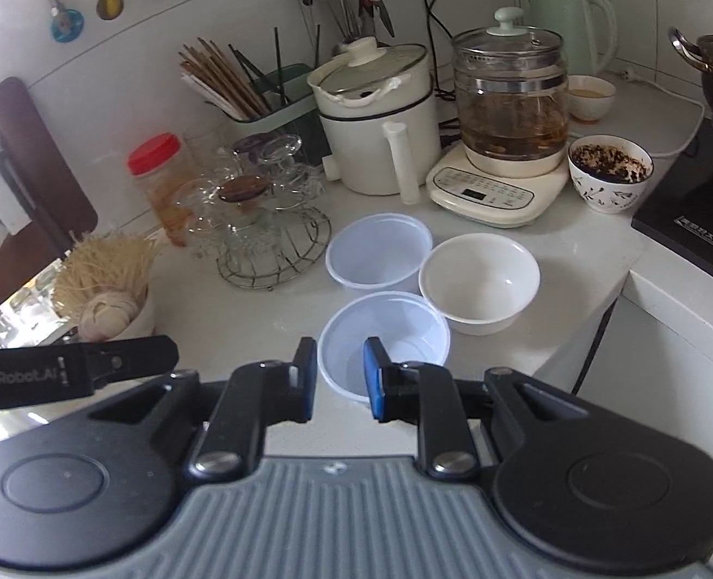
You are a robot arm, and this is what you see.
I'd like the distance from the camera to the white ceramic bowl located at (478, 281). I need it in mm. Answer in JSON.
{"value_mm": 432}
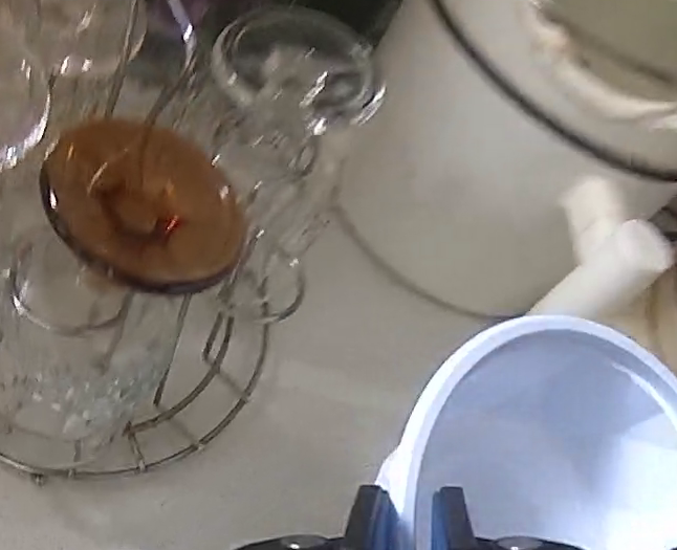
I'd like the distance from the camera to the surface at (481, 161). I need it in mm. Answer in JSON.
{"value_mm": 339}
